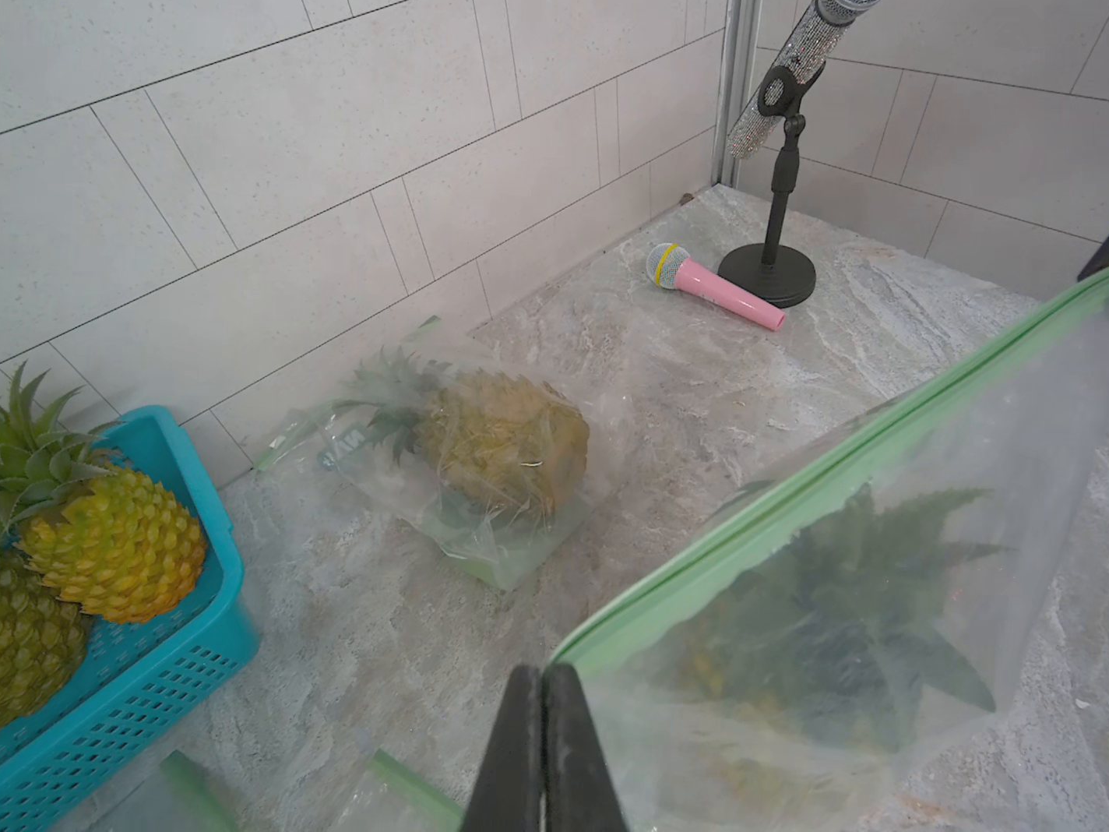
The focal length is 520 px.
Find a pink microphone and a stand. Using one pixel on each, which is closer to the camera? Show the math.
Pink microphone: pixel (713, 285), depth ≈ 61.2 cm
Stand: pixel (785, 175), depth ≈ 55.4 cm
Depths: 55.4 < 61.2
Closer to the camera: stand
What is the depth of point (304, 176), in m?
0.480
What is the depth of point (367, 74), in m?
0.469
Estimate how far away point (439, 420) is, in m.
0.434
